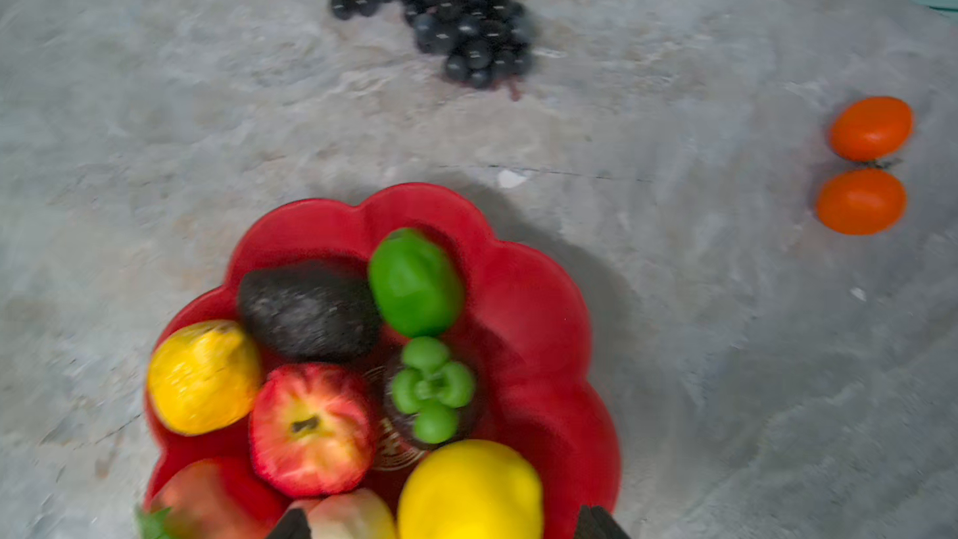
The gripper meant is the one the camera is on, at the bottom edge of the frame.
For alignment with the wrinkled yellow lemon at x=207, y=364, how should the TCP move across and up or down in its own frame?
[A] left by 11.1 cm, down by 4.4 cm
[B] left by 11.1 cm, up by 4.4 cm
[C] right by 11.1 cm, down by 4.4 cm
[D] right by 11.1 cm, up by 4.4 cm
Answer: [A] left by 11.1 cm, down by 4.4 cm
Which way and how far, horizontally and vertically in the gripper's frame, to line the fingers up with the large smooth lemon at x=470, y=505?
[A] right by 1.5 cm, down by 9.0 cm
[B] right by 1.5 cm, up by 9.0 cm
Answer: [A] right by 1.5 cm, down by 9.0 cm
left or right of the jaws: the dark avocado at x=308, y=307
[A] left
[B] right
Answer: [A] left
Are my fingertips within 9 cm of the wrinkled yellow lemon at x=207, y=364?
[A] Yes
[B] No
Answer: [B] No
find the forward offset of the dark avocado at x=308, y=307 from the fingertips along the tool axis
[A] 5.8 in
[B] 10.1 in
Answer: [A] 5.8 in
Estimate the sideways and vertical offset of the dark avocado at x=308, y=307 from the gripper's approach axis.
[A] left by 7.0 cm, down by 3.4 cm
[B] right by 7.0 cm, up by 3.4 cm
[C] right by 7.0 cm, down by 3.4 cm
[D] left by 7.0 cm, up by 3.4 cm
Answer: [A] left by 7.0 cm, down by 3.4 cm
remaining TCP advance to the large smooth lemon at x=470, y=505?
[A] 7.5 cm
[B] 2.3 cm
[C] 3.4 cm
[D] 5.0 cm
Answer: [A] 7.5 cm
